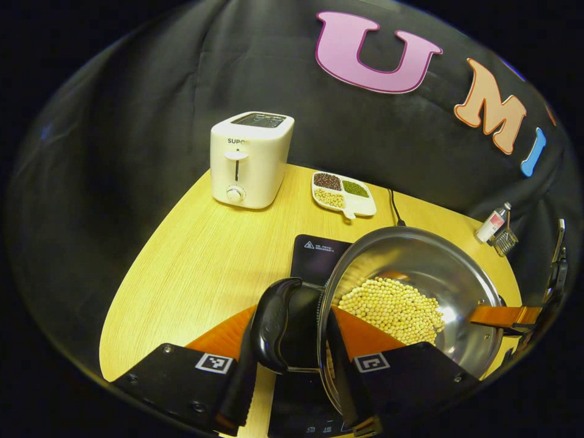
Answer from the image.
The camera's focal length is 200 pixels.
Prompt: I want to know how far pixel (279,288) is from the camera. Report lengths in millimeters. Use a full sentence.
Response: The estimated depth of pixel (279,288) from the camera is 127 millimeters.

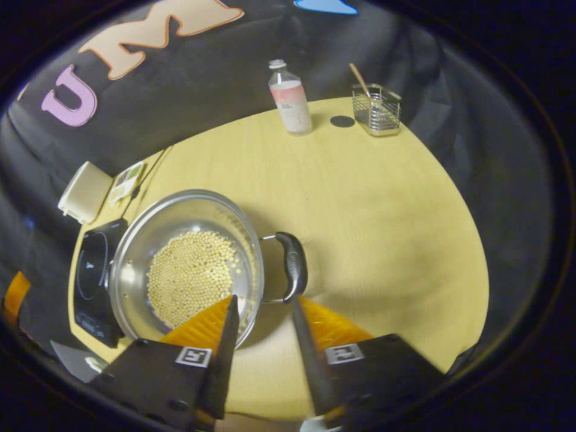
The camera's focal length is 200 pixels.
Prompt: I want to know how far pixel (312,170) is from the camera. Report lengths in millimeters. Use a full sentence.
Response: The estimated depth of pixel (312,170) from the camera is 324 millimeters.

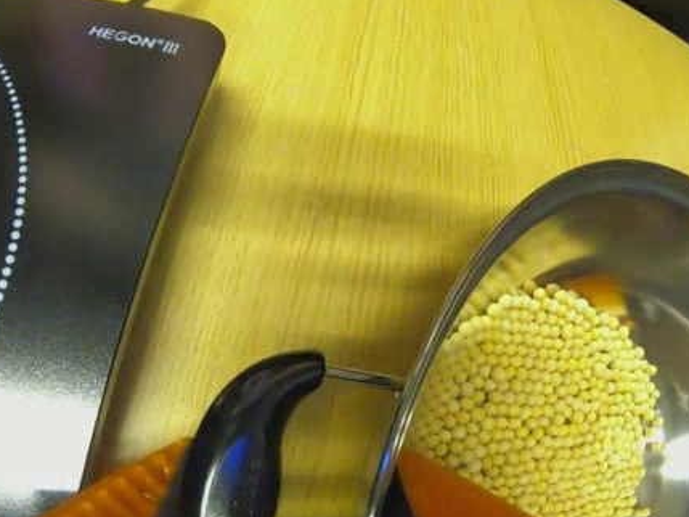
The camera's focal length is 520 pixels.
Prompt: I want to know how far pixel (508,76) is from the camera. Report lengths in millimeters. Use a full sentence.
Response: The estimated depth of pixel (508,76) from the camera is 275 millimeters.

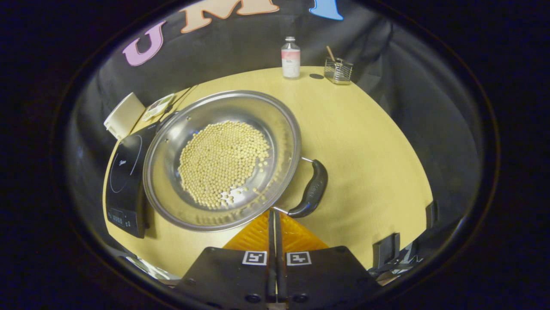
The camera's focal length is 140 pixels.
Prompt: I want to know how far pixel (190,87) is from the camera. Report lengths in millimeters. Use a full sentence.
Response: The estimated depth of pixel (190,87) from the camera is 478 millimeters.

